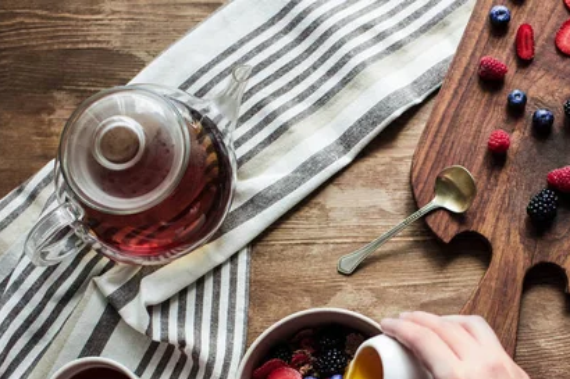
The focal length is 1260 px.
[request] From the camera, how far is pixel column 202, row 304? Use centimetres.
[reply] About 101.5 centimetres.
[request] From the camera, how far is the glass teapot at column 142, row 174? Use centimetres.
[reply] About 88.7 centimetres.
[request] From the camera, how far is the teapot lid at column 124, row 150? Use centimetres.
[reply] About 88.1 centimetres.
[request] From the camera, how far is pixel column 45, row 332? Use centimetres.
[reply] About 100.5 centimetres.
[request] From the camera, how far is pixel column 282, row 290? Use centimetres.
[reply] About 102.3 centimetres.
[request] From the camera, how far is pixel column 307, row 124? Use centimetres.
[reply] About 103.3 centimetres.
